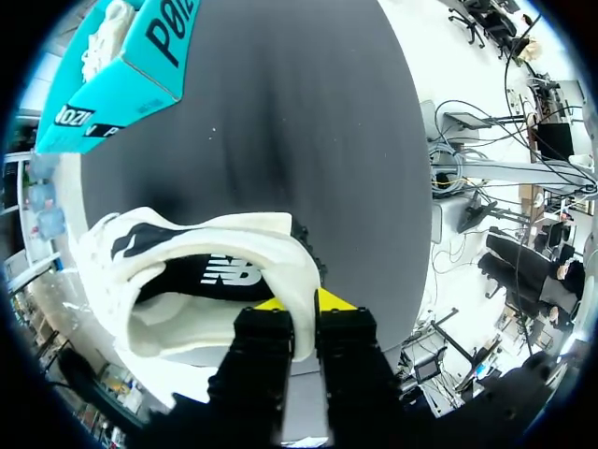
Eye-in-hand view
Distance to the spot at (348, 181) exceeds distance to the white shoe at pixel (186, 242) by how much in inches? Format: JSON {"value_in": 7.1}
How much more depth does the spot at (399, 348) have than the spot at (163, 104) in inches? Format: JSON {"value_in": 7.5}
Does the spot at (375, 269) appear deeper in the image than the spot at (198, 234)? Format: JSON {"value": true}
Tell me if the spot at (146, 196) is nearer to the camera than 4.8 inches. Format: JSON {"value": false}
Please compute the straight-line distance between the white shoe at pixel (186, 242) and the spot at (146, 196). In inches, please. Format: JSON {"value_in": 9.3}
